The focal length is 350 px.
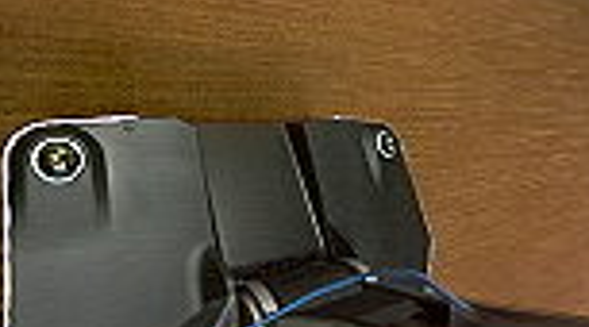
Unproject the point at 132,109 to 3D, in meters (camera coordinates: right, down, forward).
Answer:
(-0.353, -0.118, 0.754)

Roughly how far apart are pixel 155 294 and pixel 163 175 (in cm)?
15.5

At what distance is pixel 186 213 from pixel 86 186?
127 millimetres

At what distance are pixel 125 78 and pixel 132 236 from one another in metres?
0.455

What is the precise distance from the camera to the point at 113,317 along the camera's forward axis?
41.0 centimetres

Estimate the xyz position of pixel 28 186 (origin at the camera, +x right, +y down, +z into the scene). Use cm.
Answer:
(-31.0, 2.7, 39.9)

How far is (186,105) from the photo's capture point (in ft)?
2.542

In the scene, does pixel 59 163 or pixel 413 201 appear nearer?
pixel 59 163

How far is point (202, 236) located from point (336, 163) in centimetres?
27.3

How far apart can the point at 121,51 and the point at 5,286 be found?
0.564 m

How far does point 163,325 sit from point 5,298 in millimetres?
170

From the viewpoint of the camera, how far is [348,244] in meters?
0.584

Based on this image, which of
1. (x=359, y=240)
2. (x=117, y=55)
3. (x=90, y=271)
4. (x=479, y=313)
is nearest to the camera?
(x=479, y=313)

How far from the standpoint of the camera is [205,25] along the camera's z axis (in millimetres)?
862

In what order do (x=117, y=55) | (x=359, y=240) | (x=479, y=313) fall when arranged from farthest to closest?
(x=117, y=55) → (x=359, y=240) → (x=479, y=313)

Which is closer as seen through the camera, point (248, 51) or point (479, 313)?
point (479, 313)

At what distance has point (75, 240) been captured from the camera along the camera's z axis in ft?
1.348

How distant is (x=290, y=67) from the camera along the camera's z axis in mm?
875

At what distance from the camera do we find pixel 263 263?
0.532 metres

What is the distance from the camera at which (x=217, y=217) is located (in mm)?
527

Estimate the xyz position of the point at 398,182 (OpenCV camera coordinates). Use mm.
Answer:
(205, 38, 698)

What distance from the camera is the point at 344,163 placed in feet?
2.094

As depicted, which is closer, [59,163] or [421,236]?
[59,163]
